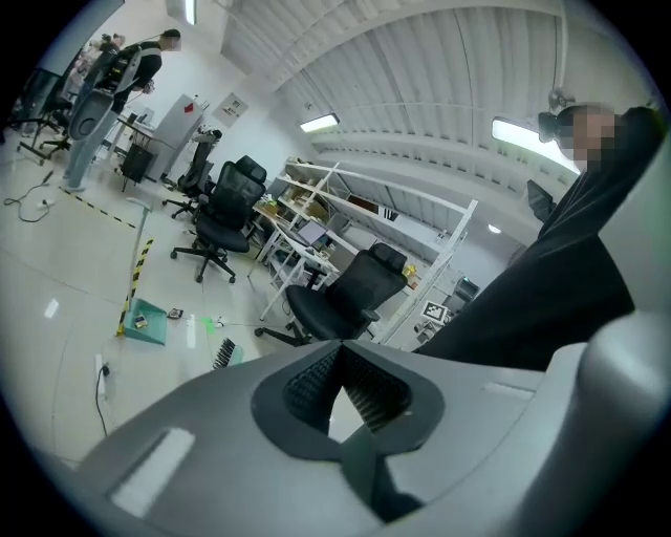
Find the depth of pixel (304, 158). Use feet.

12.4 feet

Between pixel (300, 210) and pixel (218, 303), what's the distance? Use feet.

6.0 feet

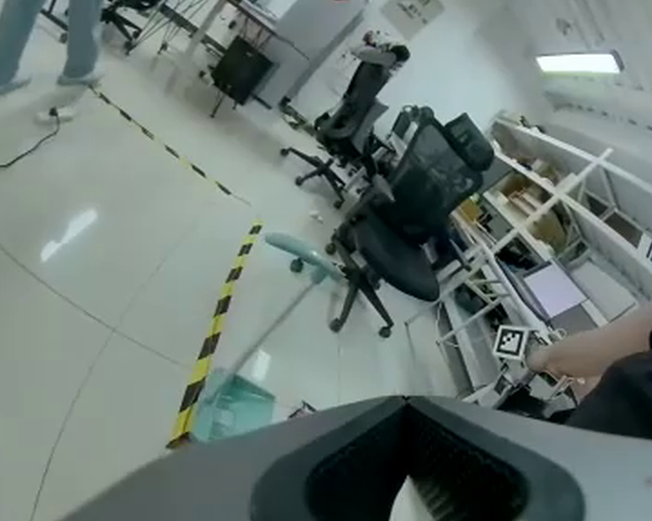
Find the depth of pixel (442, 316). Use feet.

7.2 feet

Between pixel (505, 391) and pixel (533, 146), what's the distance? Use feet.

11.1 feet

